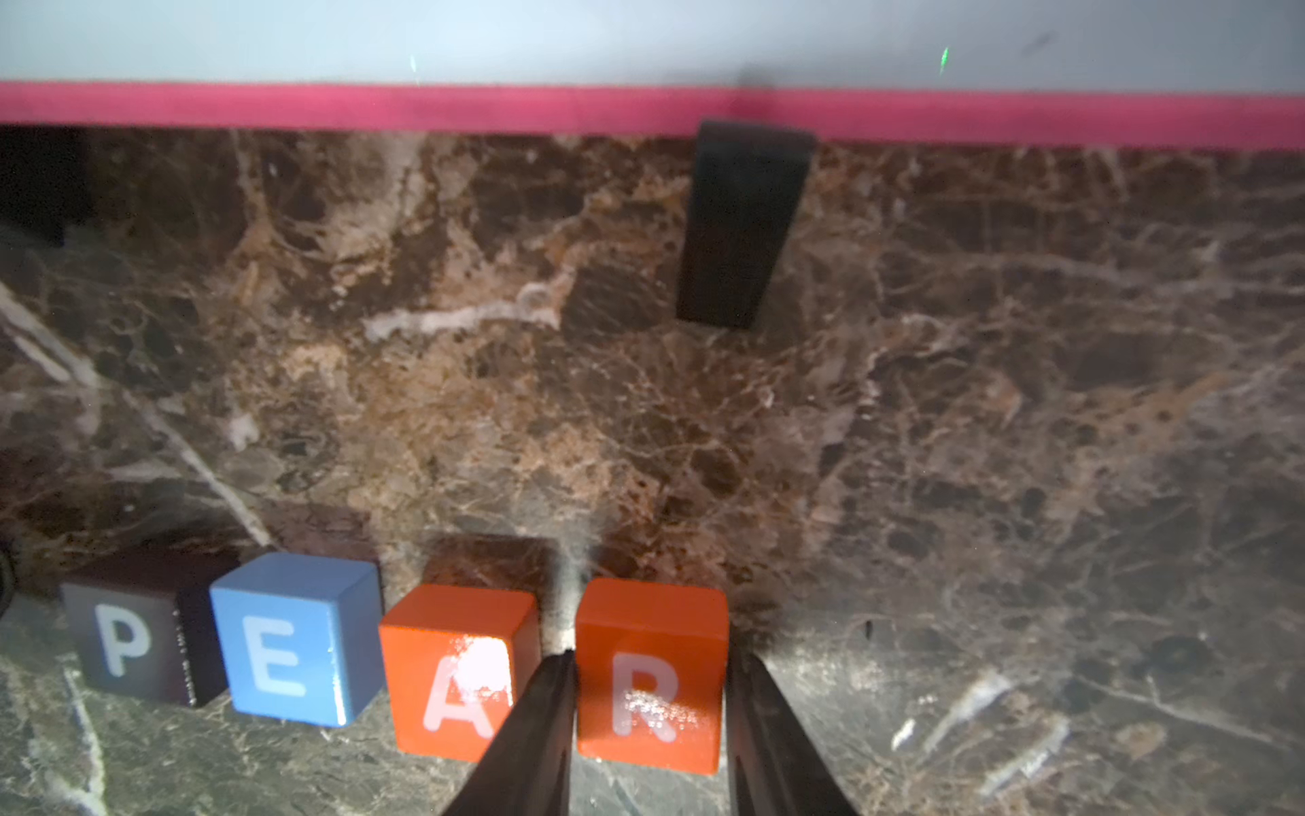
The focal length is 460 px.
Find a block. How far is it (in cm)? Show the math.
Position in the image: (650, 630)
Edge pixels: (577, 668), (722, 683)
Size in the image = sqrt((722 - 577)**2 + (683 - 668)**2) = 146 px
Real size ~ 2.8 cm
Distance from the camera = focal length * real size / size in the image = 460 * 2.8 / 146 = 8.8 cm
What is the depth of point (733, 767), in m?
0.088
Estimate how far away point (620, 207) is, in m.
0.085
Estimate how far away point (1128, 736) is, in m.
0.095
